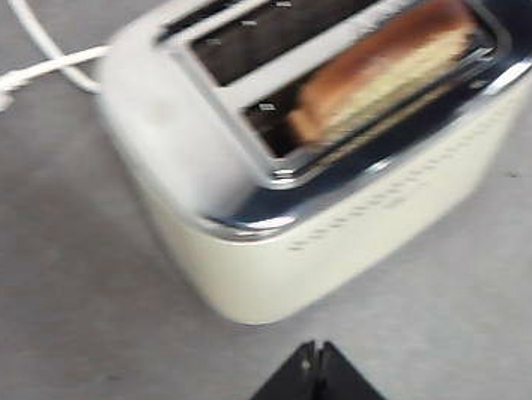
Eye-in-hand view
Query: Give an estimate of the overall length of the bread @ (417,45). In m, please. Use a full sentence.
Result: Along its longest axis, the bread @ (417,45) measures 0.105 meters.
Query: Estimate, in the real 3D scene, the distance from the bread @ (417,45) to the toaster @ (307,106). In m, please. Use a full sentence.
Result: A straight line from the bread @ (417,45) to the toaster @ (307,106) would be 0.061 meters long.
